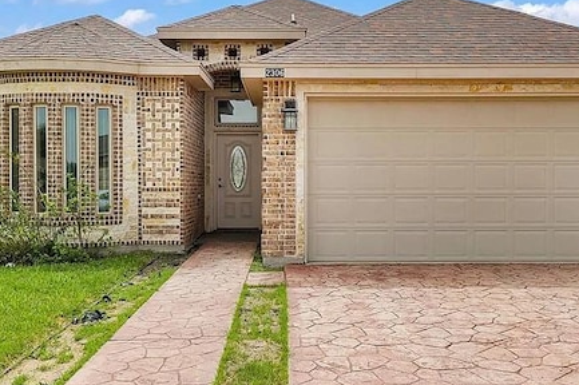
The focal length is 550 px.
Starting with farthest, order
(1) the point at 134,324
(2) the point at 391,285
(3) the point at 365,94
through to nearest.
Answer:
(3) the point at 365,94, (2) the point at 391,285, (1) the point at 134,324

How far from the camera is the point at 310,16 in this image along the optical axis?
14.5m

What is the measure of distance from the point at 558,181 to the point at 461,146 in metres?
1.49

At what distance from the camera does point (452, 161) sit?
796 centimetres

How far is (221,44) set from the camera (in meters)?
12.4

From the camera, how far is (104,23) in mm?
10171

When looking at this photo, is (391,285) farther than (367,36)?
No

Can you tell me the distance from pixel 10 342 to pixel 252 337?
6.29 ft

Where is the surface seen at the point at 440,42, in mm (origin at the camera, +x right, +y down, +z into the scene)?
(2220, -2210, 7903)

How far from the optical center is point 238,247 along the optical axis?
9914mm

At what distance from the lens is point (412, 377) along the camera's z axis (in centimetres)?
373

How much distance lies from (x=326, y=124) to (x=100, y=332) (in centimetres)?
435

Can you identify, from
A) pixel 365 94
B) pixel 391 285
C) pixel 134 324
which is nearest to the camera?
pixel 134 324

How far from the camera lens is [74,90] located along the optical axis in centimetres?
863

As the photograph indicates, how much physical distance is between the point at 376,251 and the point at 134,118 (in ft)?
14.4

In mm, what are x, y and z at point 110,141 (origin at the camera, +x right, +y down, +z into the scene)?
(-2828, -824, 8902)

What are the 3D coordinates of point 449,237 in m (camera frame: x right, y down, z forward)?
(2.36, 0.65, 8.04)

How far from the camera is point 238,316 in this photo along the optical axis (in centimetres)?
540

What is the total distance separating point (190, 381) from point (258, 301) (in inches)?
89.7

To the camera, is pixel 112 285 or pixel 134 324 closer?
pixel 134 324

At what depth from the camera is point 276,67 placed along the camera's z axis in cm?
760

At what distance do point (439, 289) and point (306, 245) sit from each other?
2303 mm
